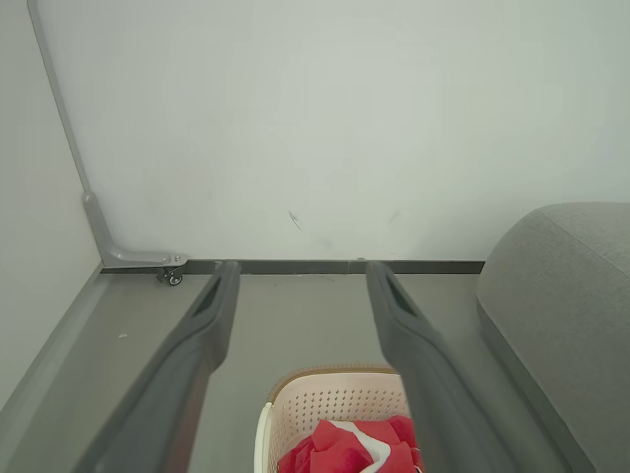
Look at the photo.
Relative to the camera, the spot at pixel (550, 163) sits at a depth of 0.792 meters.
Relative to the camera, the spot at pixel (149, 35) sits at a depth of 0.607 meters.
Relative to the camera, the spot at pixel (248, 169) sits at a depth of 0.750 meters.
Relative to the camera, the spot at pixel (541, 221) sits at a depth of 0.566 meters.
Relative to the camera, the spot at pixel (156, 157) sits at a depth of 0.719 meters.
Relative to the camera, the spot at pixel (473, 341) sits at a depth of 0.732 meters.
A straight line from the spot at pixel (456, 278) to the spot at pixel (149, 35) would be 0.955 meters long.
